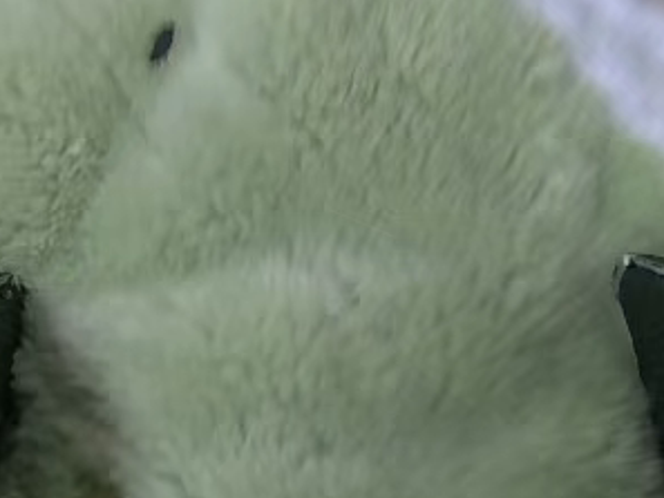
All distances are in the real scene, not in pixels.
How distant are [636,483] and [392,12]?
0.057 m

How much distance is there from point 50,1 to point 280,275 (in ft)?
0.148

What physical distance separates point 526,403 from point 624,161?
31 mm

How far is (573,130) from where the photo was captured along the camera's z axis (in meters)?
0.101

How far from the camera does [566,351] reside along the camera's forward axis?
93 millimetres

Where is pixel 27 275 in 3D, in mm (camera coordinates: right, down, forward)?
(-33, 3, 93)

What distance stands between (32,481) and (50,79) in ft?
0.148

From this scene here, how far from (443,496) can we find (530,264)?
0.026 m

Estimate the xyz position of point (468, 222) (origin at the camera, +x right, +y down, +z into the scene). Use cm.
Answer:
(1.4, -0.3, 9.5)

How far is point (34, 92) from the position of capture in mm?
98

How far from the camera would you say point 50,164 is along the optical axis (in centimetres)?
9.6

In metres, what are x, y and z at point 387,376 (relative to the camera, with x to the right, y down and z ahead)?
(0.005, 0.012, 0.088)

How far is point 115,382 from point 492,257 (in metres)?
0.041

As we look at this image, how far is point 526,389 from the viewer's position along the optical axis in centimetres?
9.0

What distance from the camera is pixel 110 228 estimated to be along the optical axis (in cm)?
9.4

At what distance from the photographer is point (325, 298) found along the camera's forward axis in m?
0.090

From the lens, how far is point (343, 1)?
0.335ft

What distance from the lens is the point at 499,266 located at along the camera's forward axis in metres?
0.093
